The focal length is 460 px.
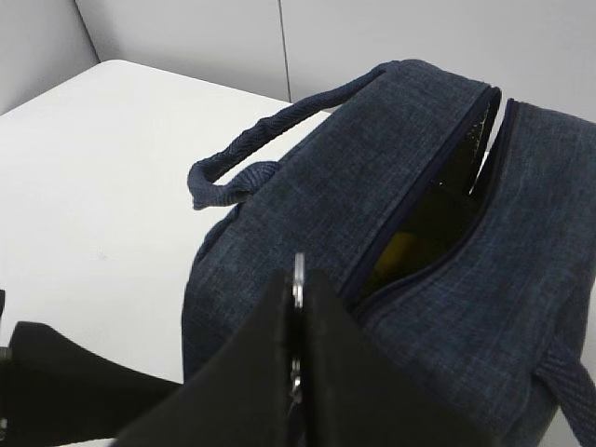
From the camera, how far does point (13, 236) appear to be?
0.49 m

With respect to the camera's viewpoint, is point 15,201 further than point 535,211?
Yes

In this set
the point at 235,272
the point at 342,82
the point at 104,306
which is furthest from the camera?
the point at 342,82

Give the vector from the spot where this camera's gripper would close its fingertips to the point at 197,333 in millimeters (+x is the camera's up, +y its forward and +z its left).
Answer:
(-15, 23, 31)

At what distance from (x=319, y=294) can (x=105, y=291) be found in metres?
0.37

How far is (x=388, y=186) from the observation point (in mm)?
160

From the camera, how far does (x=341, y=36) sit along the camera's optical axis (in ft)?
1.88

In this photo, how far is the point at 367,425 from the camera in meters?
0.06

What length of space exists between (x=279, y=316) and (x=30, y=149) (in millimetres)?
640

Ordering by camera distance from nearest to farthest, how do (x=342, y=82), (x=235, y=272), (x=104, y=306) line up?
(x=235, y=272) → (x=104, y=306) → (x=342, y=82)

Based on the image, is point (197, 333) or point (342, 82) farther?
point (342, 82)

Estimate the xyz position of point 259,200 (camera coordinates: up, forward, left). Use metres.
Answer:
(0.002, 0.147, 0.013)

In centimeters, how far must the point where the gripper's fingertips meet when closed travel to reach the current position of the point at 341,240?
3.1

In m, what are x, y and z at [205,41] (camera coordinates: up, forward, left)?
(0.259, 0.719, 0.148)

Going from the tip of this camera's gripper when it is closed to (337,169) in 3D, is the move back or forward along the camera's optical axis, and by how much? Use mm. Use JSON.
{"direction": "forward", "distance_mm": 39}

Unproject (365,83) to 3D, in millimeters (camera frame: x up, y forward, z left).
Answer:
(55, 203, -29)

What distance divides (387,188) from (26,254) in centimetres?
43.8

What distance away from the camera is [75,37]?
82.1 cm

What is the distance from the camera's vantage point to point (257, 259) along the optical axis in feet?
0.45

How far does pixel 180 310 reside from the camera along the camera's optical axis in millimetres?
393

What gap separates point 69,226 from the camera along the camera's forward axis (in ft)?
1.61

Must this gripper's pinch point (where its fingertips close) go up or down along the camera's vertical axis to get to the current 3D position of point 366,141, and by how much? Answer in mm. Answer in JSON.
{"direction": "up", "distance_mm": 50}

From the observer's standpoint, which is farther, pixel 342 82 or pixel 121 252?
pixel 342 82

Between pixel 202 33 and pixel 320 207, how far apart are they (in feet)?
2.11

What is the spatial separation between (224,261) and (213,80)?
68.1cm

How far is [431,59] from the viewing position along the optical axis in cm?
52.3

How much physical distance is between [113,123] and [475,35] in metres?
0.48
